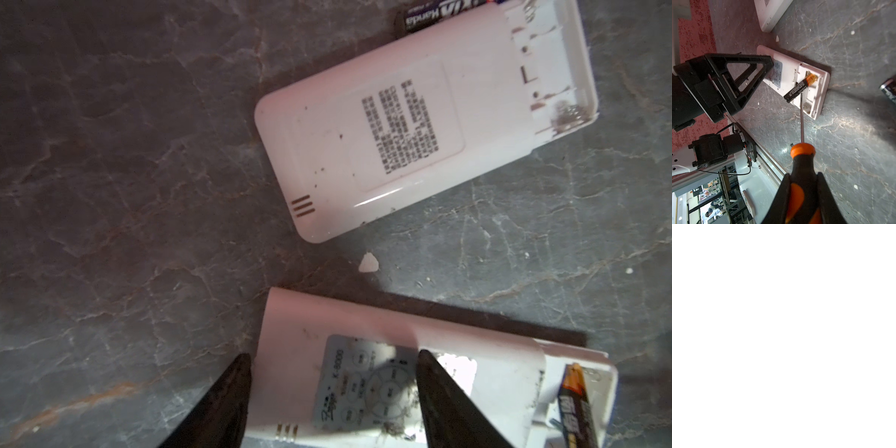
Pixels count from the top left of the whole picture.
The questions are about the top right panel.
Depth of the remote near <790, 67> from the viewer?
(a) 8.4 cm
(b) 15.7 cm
b

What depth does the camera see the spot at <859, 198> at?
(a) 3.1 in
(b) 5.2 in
b

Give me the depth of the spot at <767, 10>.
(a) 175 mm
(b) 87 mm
a

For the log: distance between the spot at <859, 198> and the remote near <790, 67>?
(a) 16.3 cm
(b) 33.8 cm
a

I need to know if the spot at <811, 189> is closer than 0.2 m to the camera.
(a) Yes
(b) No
a

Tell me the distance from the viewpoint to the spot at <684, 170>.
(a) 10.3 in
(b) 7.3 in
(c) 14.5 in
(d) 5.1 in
c

